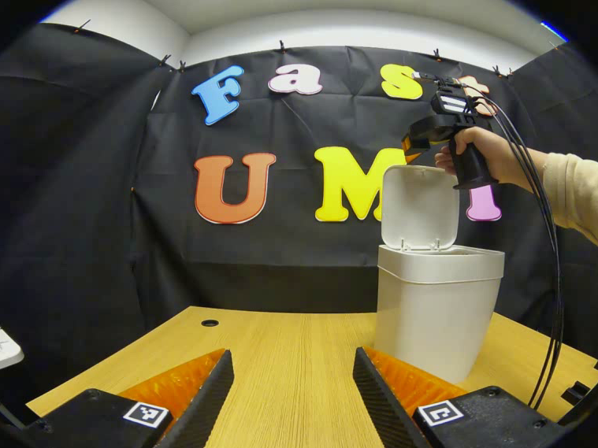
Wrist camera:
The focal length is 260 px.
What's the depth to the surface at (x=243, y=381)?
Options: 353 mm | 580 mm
353 mm

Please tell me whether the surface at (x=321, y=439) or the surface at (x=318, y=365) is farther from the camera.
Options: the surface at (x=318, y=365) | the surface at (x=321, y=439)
the surface at (x=318, y=365)

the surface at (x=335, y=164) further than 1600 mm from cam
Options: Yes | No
No

